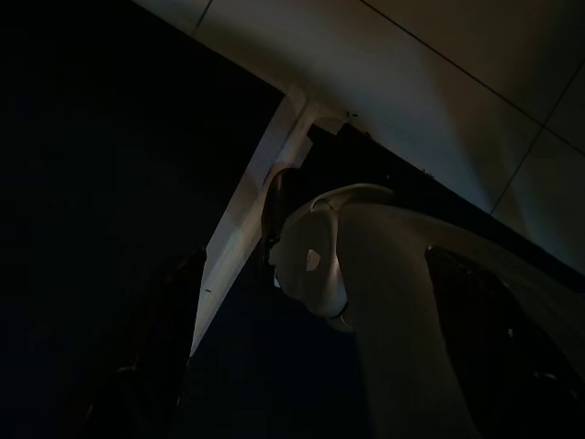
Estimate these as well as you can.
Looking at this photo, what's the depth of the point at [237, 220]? 52.2 centimetres
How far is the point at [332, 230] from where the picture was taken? 22.1 centimetres
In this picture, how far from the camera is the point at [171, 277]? 8.8 centimetres
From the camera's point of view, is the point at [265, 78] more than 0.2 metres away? Yep
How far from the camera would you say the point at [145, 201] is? 48.6 centimetres
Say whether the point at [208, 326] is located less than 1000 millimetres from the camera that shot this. Yep
